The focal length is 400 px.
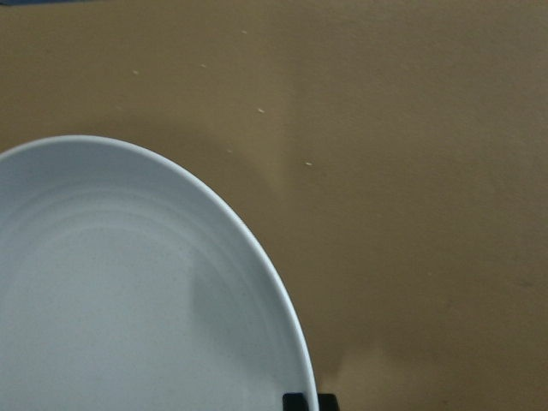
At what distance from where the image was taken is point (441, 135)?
17.6cm

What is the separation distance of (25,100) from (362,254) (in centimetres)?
19.7

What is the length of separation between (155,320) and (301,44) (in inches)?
5.85

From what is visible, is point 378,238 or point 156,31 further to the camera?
point 156,31

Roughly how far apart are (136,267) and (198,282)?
0.104 ft

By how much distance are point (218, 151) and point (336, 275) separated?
8.1 cm

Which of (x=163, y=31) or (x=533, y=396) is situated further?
(x=163, y=31)

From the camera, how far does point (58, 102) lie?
0.212 m

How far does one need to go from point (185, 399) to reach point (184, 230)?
0.076 m

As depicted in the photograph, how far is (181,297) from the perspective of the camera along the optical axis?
18.4 centimetres

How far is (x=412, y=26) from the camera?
0.180m

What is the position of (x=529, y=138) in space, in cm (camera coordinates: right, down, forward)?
(10.9, -2.8, 16.9)

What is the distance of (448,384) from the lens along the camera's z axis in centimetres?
17.0

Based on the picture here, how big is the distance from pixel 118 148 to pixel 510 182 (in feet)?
0.554

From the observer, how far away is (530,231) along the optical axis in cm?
16.7

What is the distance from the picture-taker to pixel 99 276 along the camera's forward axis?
191 millimetres

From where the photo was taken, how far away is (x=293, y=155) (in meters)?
0.186

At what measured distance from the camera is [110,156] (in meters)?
0.173

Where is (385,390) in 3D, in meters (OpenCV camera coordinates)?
(0.049, 0.082, 0.174)

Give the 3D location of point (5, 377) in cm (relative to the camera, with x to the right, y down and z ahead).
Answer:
(-13.3, 8.6, 19.5)
